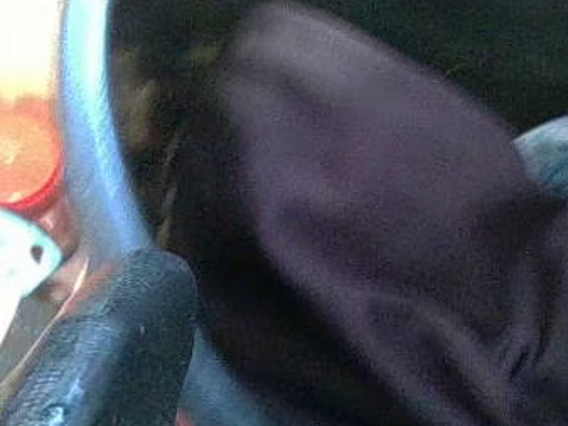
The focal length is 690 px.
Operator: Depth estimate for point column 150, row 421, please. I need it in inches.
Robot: ~3.1 in
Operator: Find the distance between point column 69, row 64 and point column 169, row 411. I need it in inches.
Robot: ~3.5 in
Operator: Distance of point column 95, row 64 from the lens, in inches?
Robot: ~5.9 in
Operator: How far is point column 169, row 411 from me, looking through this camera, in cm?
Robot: ~8.9 cm
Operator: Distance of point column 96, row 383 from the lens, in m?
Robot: ~0.067 m
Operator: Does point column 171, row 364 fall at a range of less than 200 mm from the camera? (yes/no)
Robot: yes
